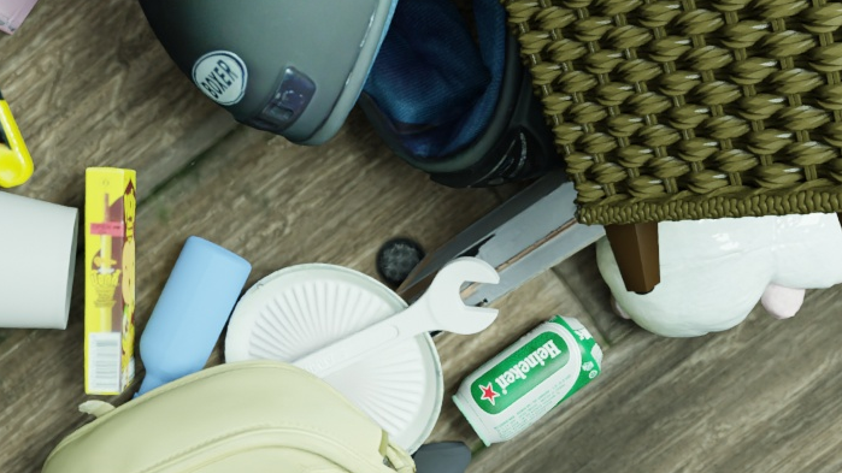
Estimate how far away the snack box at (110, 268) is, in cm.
74.5
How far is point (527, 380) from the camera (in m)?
0.741
